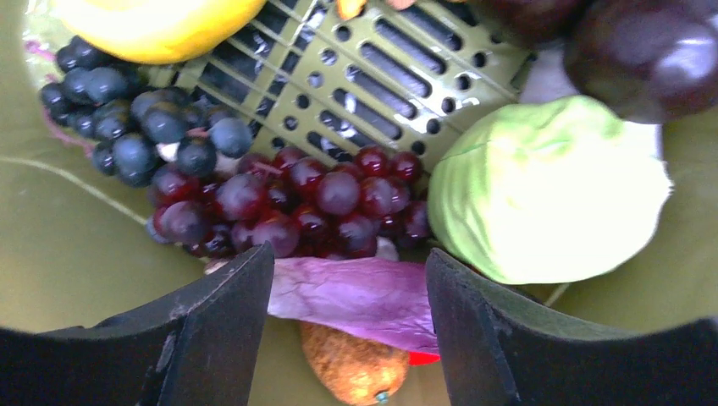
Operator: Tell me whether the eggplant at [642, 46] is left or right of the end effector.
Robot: Right
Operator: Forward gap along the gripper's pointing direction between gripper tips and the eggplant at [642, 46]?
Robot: Approx. 4.9 cm
